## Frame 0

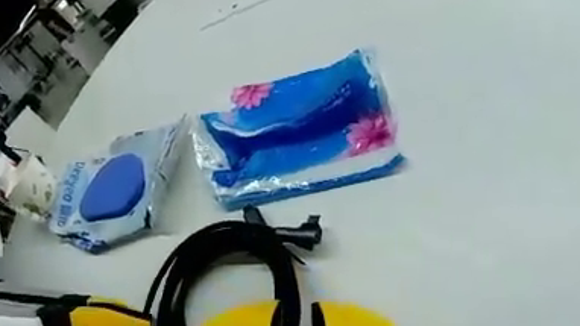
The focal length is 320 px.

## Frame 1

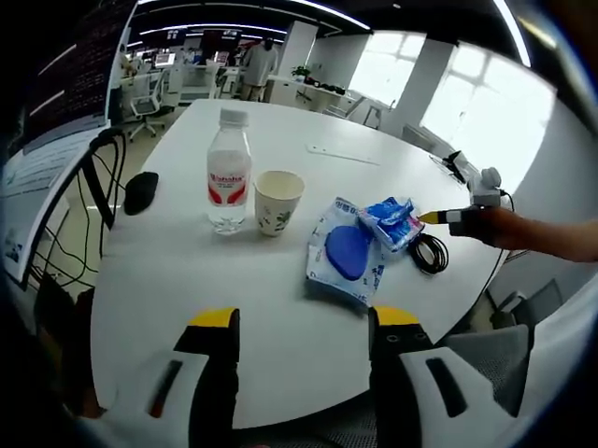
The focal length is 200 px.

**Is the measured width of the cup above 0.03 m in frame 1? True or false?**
true

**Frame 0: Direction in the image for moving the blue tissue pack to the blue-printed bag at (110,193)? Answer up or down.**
down

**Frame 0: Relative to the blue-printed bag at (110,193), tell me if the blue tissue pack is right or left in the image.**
right

